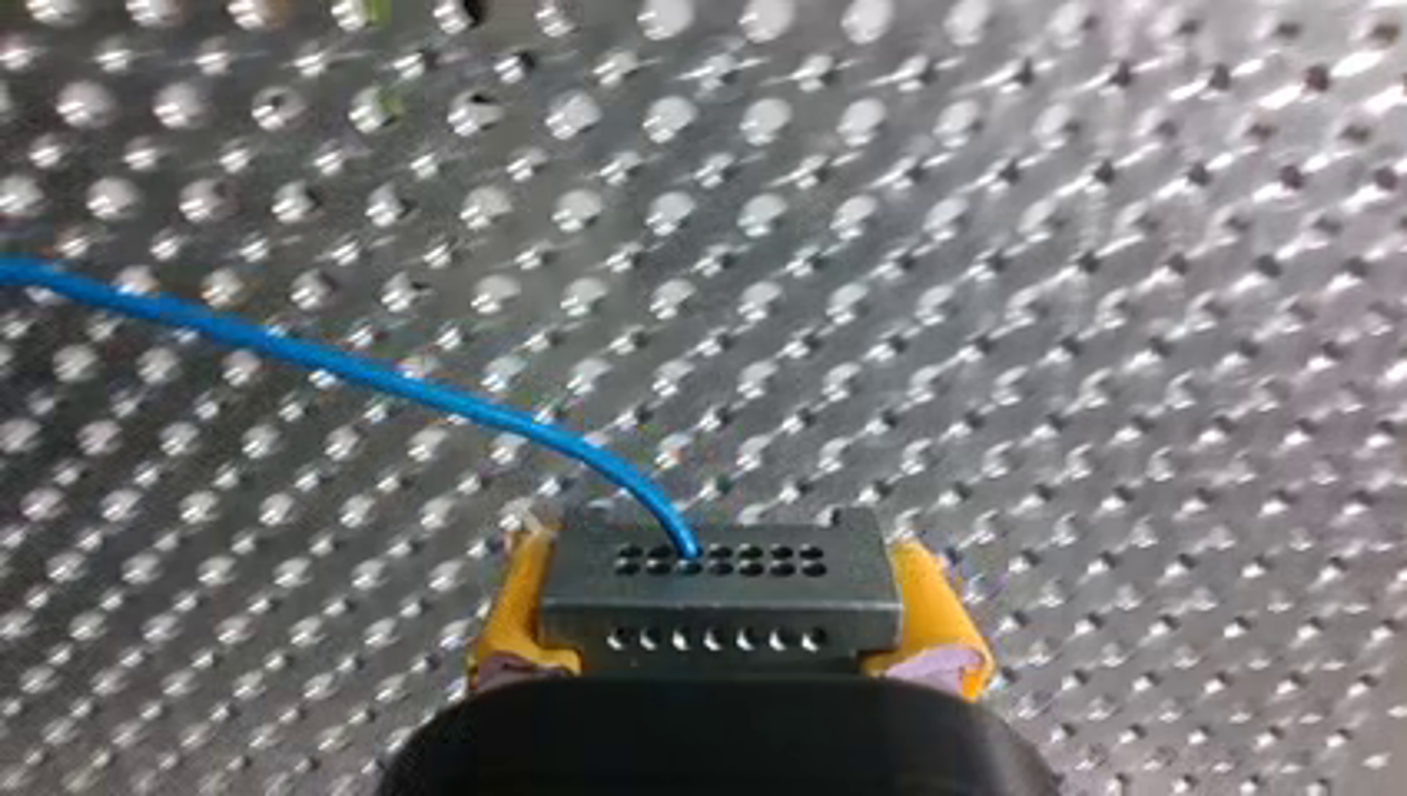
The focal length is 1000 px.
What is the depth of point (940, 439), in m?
0.234
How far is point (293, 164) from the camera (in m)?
0.206
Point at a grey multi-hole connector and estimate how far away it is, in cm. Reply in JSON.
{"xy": [784, 605], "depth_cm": 10.1}
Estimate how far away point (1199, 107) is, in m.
0.200
